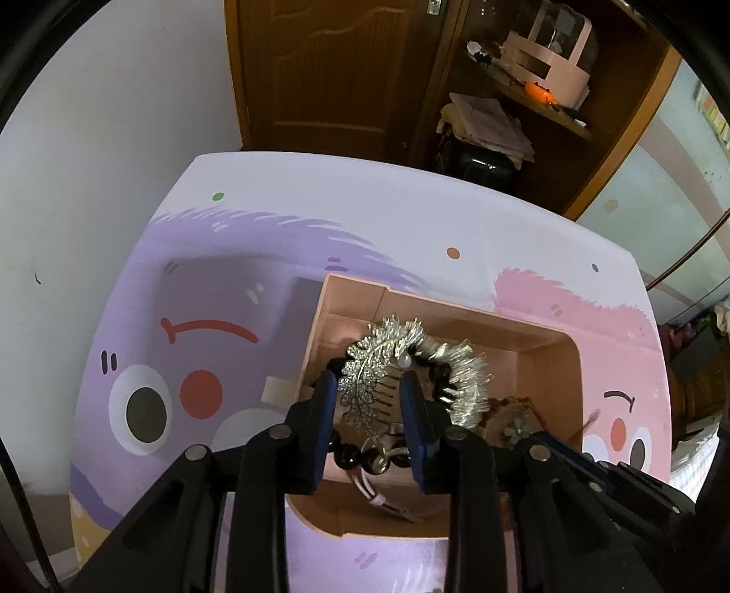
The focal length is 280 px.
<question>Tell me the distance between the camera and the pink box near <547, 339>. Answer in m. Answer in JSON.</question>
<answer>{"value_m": 0.168}</answer>
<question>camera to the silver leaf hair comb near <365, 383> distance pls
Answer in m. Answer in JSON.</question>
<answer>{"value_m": 0.123}</answer>
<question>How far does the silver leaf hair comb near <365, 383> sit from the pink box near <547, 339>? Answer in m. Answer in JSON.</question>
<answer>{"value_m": 0.137}</answer>
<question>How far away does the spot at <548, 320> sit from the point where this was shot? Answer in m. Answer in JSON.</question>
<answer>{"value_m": 0.215}</answer>
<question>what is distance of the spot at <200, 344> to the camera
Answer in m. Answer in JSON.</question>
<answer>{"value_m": 0.173}</answer>
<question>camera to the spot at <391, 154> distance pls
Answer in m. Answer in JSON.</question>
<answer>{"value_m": 1.224}</answer>
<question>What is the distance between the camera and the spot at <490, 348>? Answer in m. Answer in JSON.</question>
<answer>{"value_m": 0.194}</answer>
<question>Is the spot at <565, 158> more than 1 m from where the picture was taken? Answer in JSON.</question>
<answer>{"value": false}</answer>
